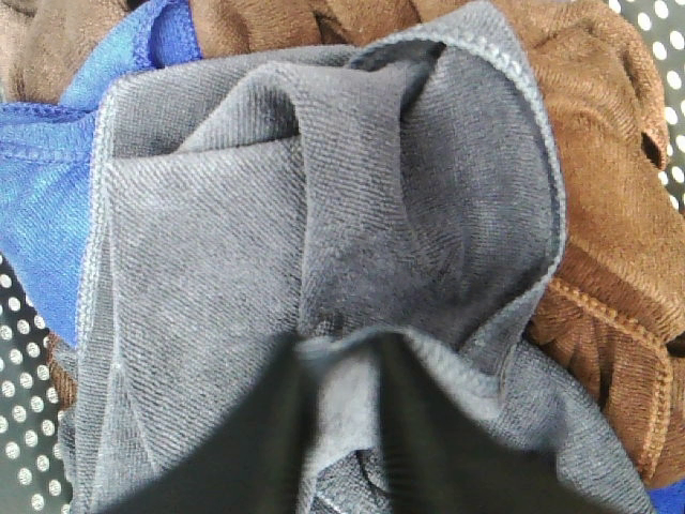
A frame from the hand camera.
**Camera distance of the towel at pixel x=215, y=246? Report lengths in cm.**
14.9 cm

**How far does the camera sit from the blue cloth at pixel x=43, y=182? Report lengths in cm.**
18.3 cm

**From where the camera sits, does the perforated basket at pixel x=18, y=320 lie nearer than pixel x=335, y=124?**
nope

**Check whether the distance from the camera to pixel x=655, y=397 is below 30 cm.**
yep

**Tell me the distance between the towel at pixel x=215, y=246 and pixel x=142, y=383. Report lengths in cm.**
4.7 cm

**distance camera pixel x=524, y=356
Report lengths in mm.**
180 mm

